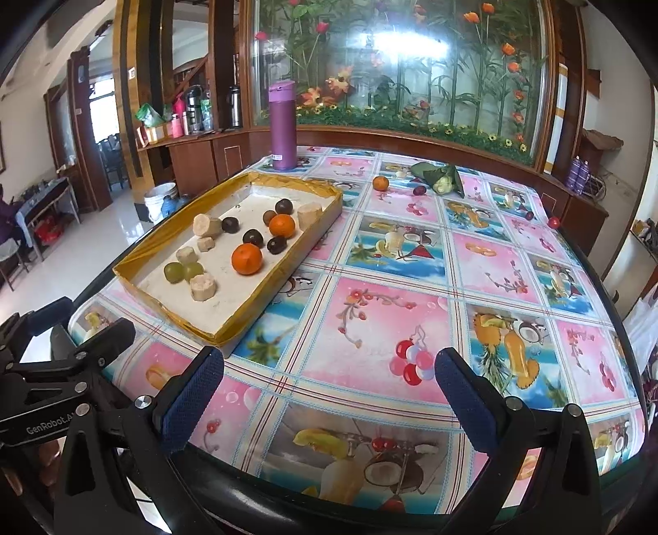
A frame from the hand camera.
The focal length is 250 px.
### Range to the shallow yellow-rimmed box tray at <262, 301> (centimeters)?
22 centimetres

### what is distance of the dark plum at <420, 190> to the camera
Give it in centimeters.
45 centimetres

### What is the depth value of the fruit-print cloth at <370, 313> (centimeters)?
24 centimetres

### The purple flask at <283, 126> or the spot at <158, 305>: which one is nearer the camera?
the spot at <158, 305>

### For the spot at <407, 159> and the spot at <480, 223>, which is farther from the camera?
the spot at <407, 159>

